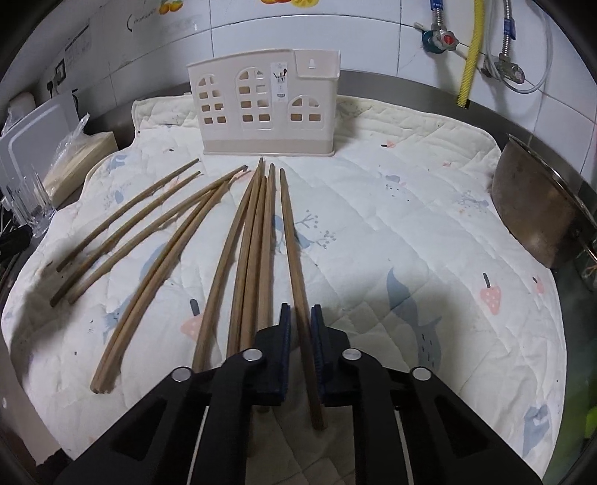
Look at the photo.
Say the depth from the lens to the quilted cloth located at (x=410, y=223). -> Roughly 188 millimeters.
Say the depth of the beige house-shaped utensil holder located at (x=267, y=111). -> Roughly 237 millimeters.
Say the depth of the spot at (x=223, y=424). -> Roughly 45 millimeters.
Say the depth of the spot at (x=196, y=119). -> Roughly 350 millimeters.
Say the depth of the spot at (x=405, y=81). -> Roughly 260 millimeters.
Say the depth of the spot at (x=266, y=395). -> Roughly 63 millimeters.
